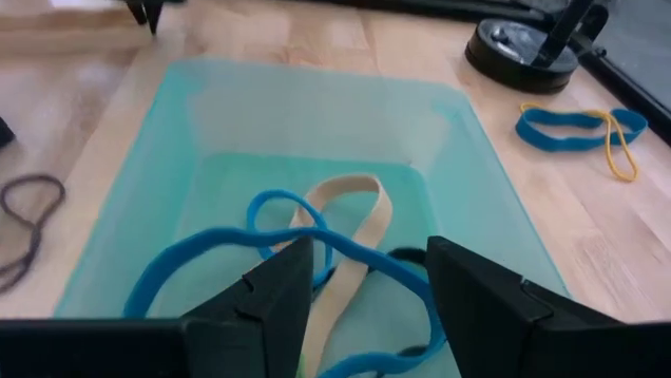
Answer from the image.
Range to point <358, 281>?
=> approx. 188 millimetres
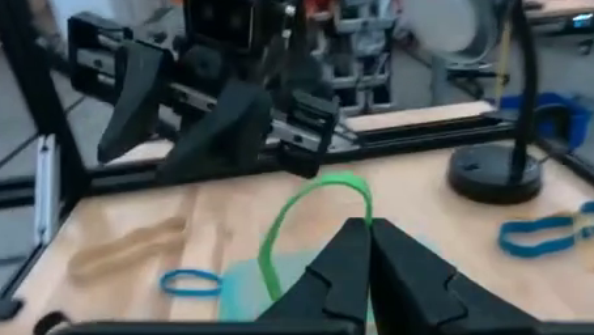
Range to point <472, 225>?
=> approx. 497 millimetres
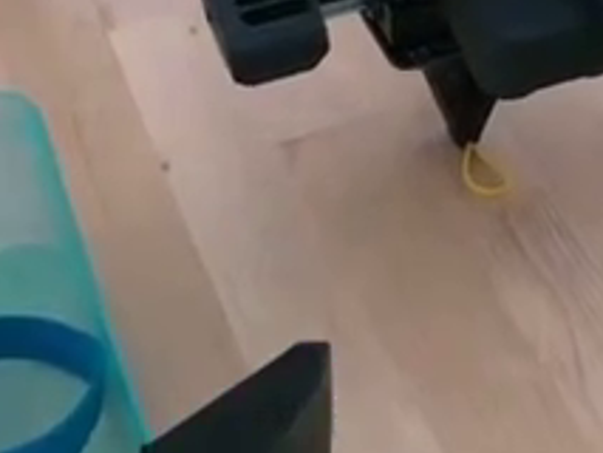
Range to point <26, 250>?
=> approx. 353 millimetres
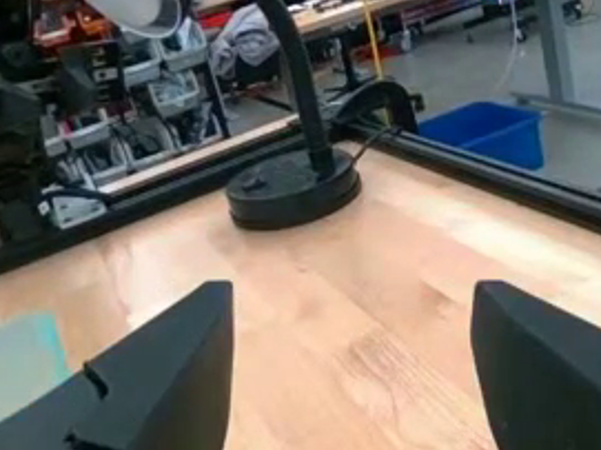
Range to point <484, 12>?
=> approx. 4633 millimetres
